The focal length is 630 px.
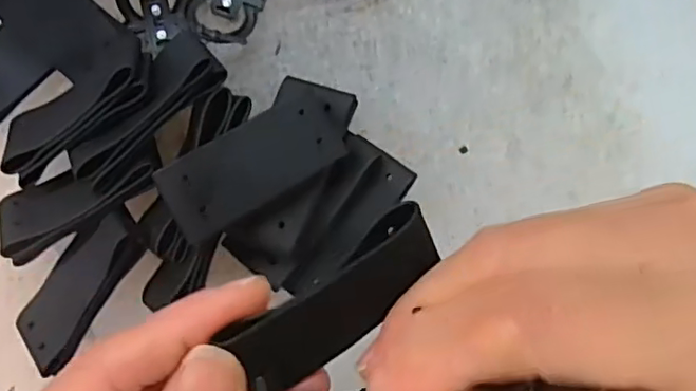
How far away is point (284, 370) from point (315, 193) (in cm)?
7.5

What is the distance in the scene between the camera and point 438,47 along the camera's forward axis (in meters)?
0.24

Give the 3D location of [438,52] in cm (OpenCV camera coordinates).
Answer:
(3.3, -5.4, 24.1)

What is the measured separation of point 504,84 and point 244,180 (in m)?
0.11

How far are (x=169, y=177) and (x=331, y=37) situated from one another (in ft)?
0.28

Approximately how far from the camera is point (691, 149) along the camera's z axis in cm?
24.7

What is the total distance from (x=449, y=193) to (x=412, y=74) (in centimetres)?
4.6

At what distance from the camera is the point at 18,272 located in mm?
241

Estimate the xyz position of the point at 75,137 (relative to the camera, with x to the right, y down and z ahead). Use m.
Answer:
(-0.091, -0.019, 0.199)

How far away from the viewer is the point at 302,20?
23.6 centimetres

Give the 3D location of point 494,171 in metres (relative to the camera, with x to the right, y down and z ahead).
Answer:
(0.052, -0.009, 0.239)

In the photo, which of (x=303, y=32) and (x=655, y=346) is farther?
(x=303, y=32)

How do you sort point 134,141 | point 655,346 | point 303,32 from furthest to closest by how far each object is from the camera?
point 303,32 → point 134,141 → point 655,346

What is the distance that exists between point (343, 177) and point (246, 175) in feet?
0.12

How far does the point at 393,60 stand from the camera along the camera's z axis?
23.8cm

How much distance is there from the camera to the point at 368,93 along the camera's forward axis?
9.30 inches

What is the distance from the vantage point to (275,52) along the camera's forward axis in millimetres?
234

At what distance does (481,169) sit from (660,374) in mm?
128

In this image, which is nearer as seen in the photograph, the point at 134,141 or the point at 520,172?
the point at 134,141

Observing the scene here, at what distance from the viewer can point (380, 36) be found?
0.24 m

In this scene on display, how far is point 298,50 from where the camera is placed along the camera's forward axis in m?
0.23

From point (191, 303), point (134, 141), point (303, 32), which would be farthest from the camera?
point (303, 32)

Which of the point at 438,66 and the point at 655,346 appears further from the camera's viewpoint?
the point at 438,66
